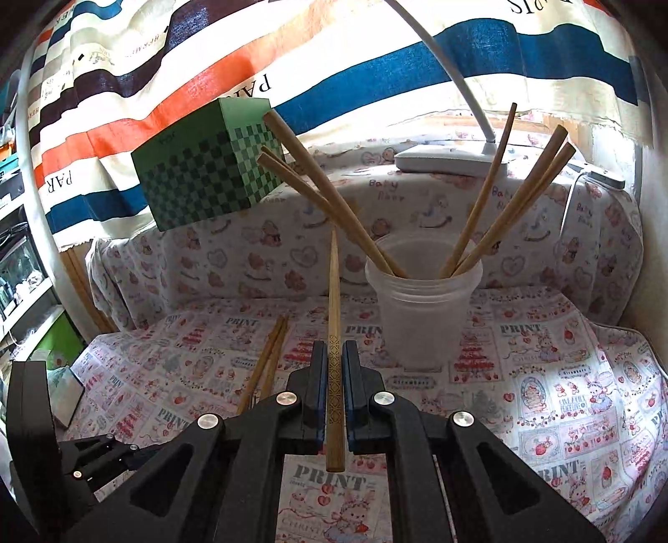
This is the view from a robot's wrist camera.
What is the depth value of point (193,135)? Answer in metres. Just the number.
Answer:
0.219
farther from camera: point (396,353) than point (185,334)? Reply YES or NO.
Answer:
NO
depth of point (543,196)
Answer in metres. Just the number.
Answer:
0.202
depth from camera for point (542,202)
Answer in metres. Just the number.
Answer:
0.206
